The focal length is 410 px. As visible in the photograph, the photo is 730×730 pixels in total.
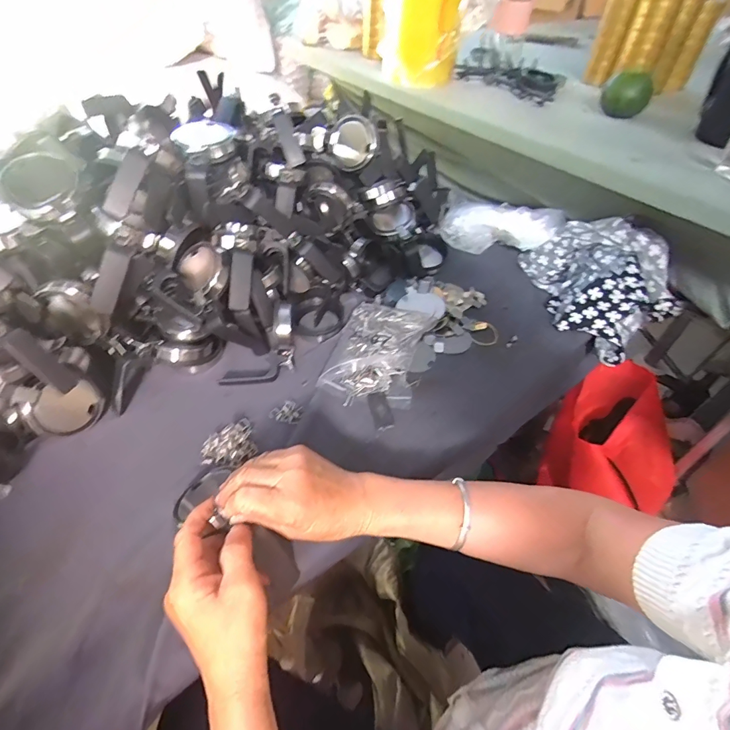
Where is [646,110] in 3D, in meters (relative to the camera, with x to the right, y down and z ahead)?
(0.455, -0.411, 0.666)

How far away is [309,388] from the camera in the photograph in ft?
1.648

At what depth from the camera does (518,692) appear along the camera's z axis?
13.91 inches

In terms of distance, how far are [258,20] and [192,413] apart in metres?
2.591

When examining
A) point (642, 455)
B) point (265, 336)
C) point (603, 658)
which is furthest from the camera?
point (642, 455)

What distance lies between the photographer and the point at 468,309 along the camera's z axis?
0.603 metres

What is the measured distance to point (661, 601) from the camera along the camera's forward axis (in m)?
0.272

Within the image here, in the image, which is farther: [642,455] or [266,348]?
[642,455]

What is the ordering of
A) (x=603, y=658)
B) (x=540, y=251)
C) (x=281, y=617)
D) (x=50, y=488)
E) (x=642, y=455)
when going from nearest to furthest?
1. (x=603, y=658)
2. (x=50, y=488)
3. (x=281, y=617)
4. (x=540, y=251)
5. (x=642, y=455)

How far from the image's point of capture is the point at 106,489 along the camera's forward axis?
42.1 cm

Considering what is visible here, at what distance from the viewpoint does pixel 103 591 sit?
1.166ft

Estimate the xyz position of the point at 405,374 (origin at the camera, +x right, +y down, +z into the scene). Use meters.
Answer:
(0.051, 0.012, 0.521)

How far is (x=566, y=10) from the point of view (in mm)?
1580

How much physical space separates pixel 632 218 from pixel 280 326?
0.535 meters

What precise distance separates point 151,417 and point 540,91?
2.667 ft

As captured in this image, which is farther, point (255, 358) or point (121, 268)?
point (255, 358)

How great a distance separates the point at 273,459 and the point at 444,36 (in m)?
0.765

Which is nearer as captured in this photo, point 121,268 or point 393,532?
point 393,532

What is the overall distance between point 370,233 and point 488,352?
0.250 metres

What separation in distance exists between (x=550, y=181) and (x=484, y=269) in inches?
6.46

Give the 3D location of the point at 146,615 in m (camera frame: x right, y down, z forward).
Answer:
(-0.181, 0.208, 0.342)

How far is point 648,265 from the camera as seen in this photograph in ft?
1.921

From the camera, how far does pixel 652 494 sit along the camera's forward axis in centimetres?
71.6
